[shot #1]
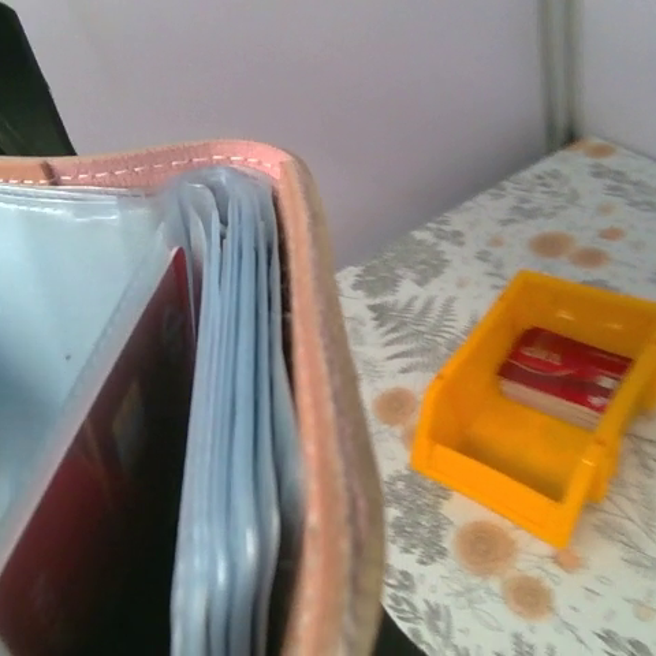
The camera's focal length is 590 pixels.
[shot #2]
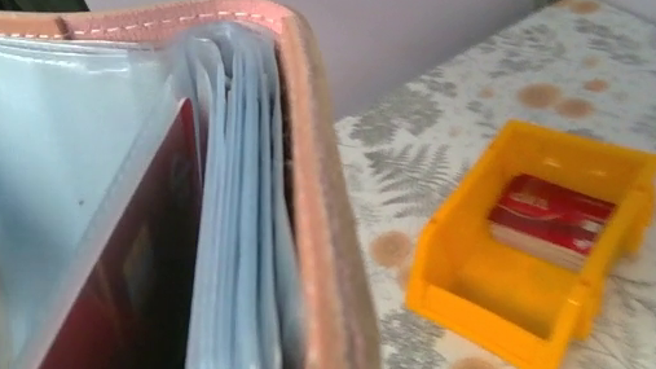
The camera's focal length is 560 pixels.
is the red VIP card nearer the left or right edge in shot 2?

Right.

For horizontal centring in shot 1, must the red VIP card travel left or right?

Left.

